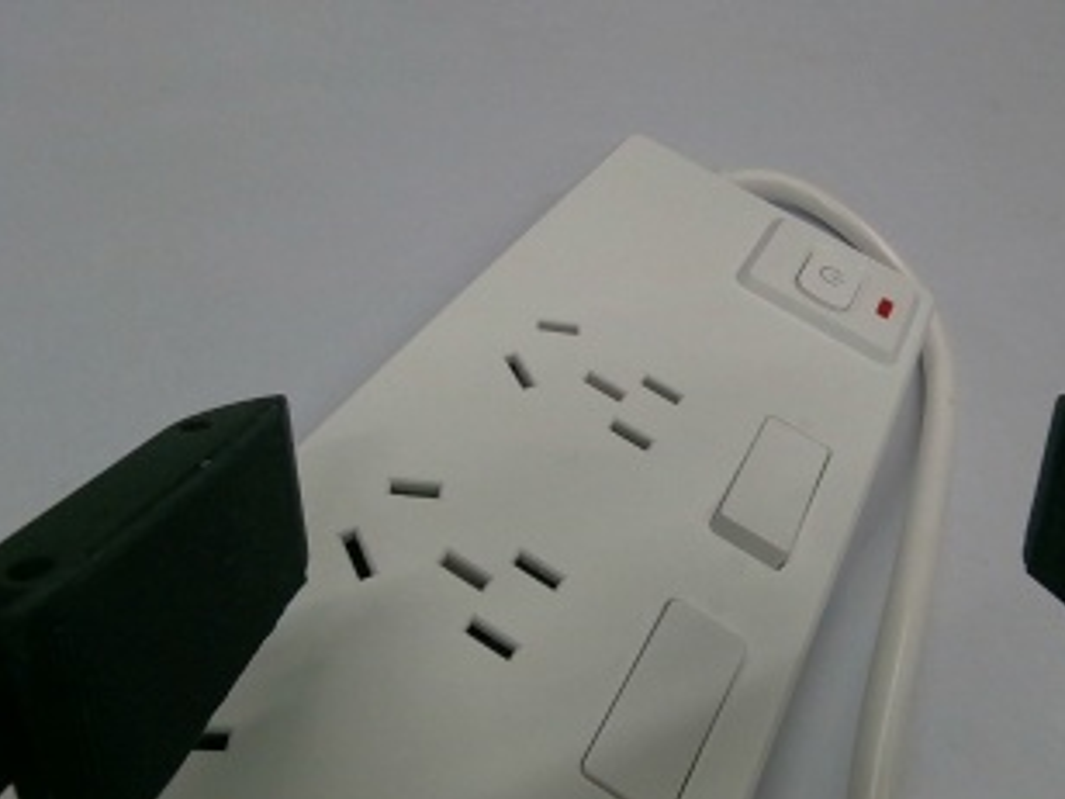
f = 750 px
Suppose the power strip is dragged straight away from the switch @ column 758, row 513. Which way does it move in the camera's view, right or left?
Answer:
Left.
Does a tool sliding straight from the switch to the power strip move toward the image's right edge?
Answer:
No.
